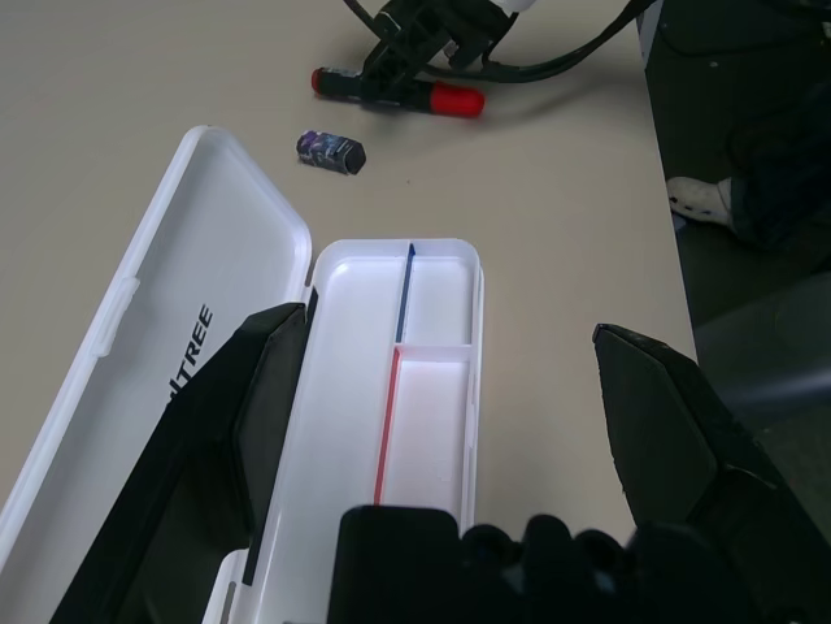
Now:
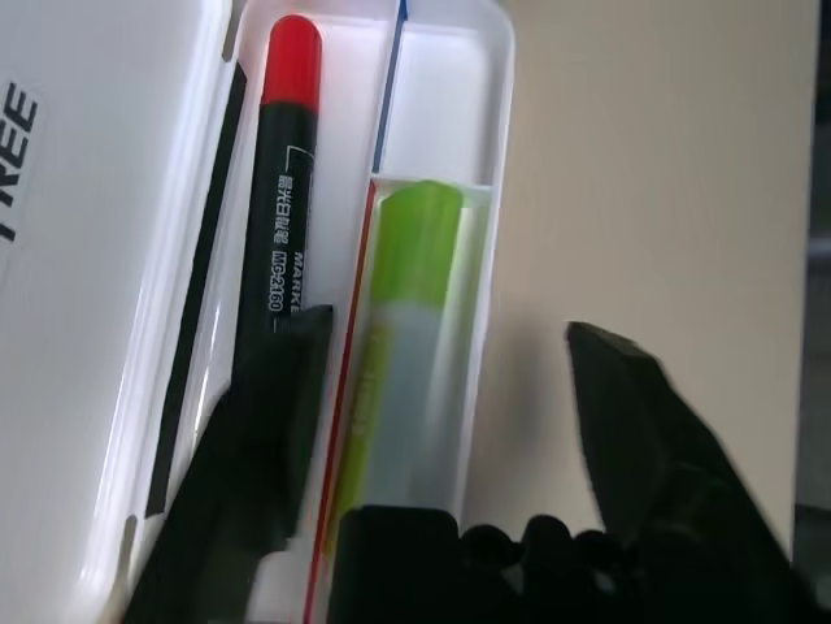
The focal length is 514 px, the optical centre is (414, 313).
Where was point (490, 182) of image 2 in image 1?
[471, 342]
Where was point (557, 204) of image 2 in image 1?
[520, 353]
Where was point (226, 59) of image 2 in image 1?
[307, 285]
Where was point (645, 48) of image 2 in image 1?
[566, 256]
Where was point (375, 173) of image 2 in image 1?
[398, 343]
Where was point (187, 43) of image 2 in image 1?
[285, 279]
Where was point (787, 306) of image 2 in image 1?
hidden
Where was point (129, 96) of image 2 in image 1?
[253, 309]
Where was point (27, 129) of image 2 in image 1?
[206, 326]
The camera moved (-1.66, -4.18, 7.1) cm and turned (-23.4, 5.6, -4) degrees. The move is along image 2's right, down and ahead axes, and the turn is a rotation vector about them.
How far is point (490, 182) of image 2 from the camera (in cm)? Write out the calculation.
Match in image 1: (471, 342)
Lens distortion: small
With the camera's turn undone = (471, 342) rotated by (23.4, -5.6, 4) degrees = (427, 127)
Shift in x = 427 - 490 = -63 px
Pixels from centre = 427 - 414 = 13 px
Depth = (focal length * move right - pixels from centre * move ahead) / shift = (514 * (-1.66) - 13 * 7.1) / (-63) = (-853.24 - 92.3) / (-63) = -945.54 / (-63) = 15.0 cm
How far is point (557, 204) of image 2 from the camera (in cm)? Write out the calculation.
Match in image 1: (520, 353)
Lens distortion: small
With the camera's turn undone = (520, 353) rotated by (23.4, -5.6, 4) degrees = (476, 144)
Shift in x = 476 - 557 = -81 px
Pixels from centre = 476 - 414 = 62 px
Depth = (focal length * move right - pixels from centre * move ahead) / shift = (514 * (-1.66) - 62 * 7.1) / (-81) = (-853.24 - 440.2) / (-81) = -1293.44 / (-81) = 16.0 cm
